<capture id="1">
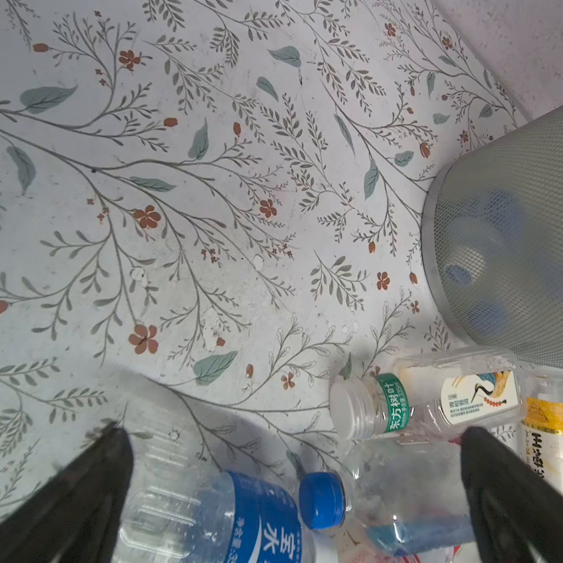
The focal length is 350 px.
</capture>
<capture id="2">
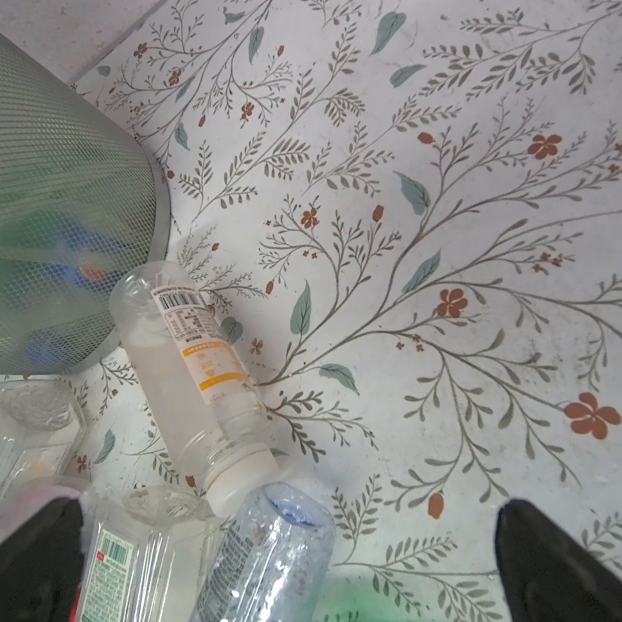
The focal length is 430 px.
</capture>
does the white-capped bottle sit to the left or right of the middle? left
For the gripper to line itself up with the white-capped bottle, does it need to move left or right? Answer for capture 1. right
